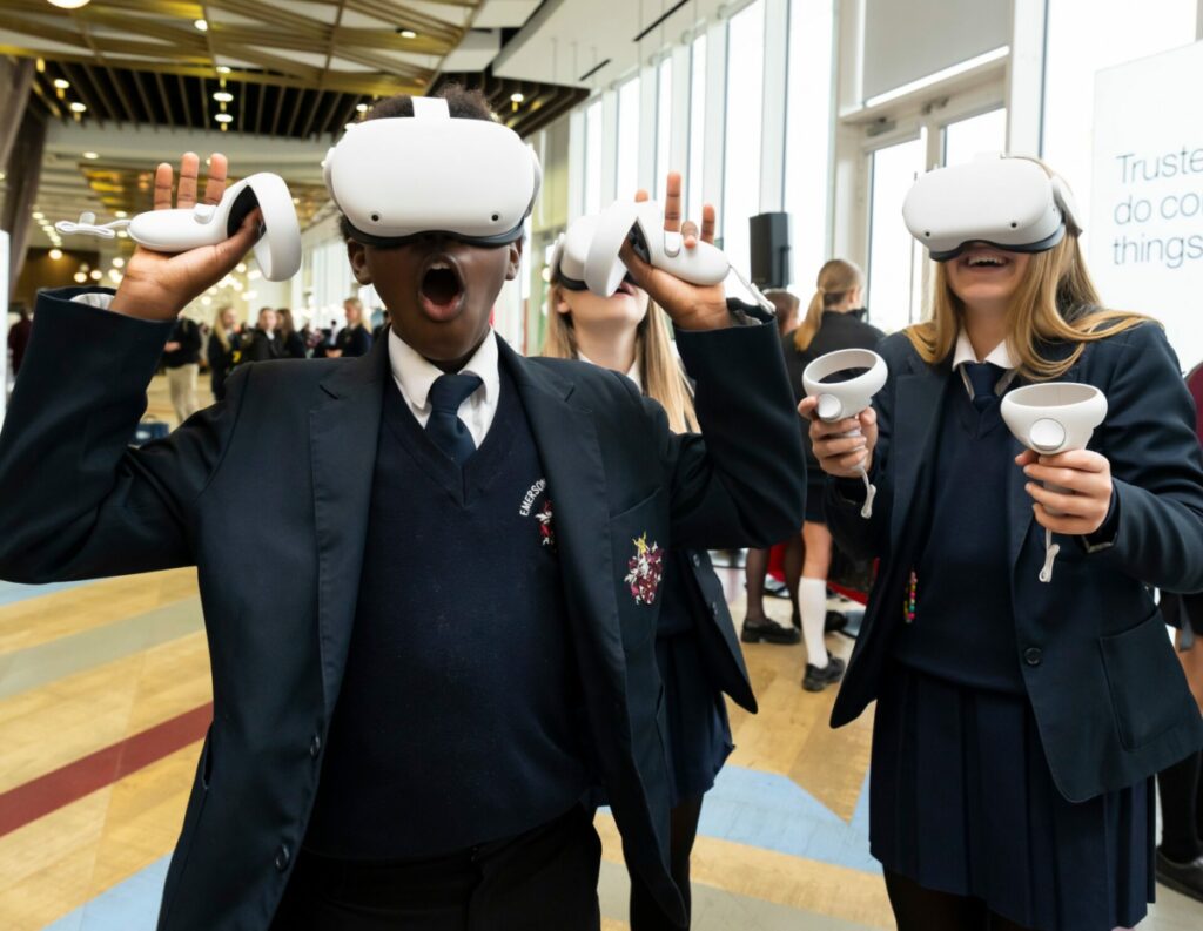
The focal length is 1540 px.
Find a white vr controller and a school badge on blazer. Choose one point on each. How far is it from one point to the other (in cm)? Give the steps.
White vr controller: at (215, 225), depth ≈ 134.0 cm
School badge on blazer: at (645, 572), depth ≈ 143.4 cm
Difference across the image ≈ 48.7 cm
Depth difference = 143.4 − 134.0 = 9.4 cm
Straight-line distance = √(difference across the image² + depth difference²) = √(48.7² + 9.4²) = 49.6 cm
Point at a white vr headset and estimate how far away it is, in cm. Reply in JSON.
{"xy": [434, 177], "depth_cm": 128.5}
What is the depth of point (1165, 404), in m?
1.607
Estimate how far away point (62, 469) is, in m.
1.286
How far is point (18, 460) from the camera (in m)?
1.277
